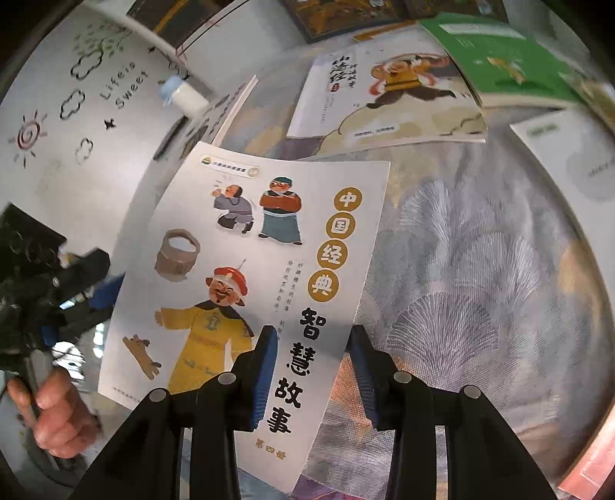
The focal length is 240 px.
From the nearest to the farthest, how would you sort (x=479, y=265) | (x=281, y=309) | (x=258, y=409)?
(x=258, y=409)
(x=479, y=265)
(x=281, y=309)

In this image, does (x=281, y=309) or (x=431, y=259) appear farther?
(x=281, y=309)

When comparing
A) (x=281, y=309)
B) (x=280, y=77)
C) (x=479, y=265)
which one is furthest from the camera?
(x=280, y=77)

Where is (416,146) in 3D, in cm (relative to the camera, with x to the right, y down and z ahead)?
(6.8, -7.8, 12.4)

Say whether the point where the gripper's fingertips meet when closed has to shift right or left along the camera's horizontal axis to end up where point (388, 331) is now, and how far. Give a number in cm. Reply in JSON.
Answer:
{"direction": "right", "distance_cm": 3.7}

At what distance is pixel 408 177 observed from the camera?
12.2cm

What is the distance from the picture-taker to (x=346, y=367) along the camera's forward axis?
0.116m

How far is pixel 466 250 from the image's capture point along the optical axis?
9.5cm

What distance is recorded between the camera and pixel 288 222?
0.161m

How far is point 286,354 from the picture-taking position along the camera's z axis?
0.129 metres

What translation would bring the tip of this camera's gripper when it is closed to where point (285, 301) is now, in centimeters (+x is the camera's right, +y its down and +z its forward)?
(-1.5, -1.8, 1.2)

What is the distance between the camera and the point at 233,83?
1.394 feet

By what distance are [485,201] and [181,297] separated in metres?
0.197

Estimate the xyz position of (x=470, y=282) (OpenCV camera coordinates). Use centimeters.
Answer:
(7.4, 0.6, 9.1)

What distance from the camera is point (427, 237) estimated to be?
0.350ft

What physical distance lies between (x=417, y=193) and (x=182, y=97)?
21.92 inches

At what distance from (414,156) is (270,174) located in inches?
4.40

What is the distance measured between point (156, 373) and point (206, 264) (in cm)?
8.9

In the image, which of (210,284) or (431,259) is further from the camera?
(210,284)

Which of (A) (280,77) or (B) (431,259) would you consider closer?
(B) (431,259)

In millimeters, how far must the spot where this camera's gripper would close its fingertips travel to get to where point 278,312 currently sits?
25

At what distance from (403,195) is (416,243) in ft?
0.101

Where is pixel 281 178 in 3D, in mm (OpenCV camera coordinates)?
(-22, -72, 176)

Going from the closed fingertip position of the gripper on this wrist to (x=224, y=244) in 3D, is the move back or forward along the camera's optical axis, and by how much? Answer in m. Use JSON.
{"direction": "forward", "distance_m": 0.036}

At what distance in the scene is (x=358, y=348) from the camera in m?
0.098

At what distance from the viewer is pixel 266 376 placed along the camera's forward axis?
84 millimetres

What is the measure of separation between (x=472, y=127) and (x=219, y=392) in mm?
190
